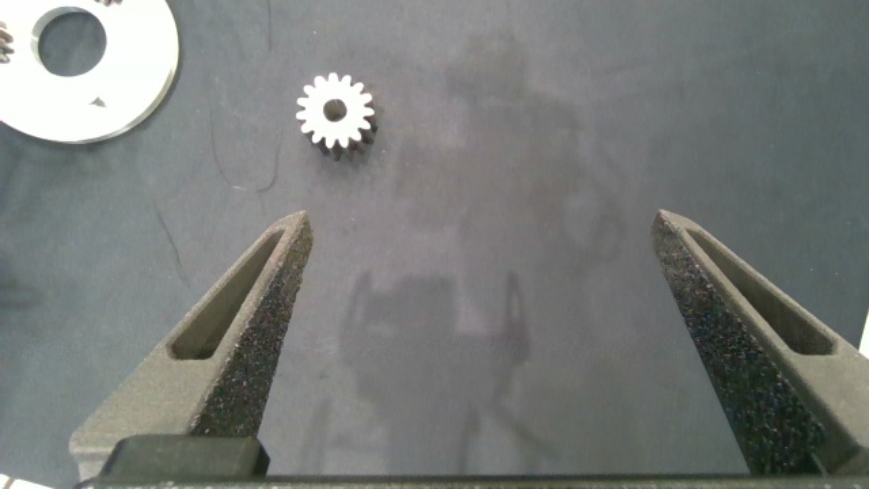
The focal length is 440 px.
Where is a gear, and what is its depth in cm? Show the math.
Location: (336, 114)
Endpoints: (324, 77), (350, 151)
Apparent span = sqrt((350 - 324)^2 + (151 - 77)^2) = 78 px
Physical span: about 5.1 cm
Depth = focal length * physical span / apparent span = 440 * 5.1 / 78 = 28.8 cm
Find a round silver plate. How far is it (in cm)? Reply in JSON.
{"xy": [86, 107], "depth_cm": 29.7}
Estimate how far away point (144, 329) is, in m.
0.300
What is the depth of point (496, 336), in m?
0.312
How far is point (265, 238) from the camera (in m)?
0.110
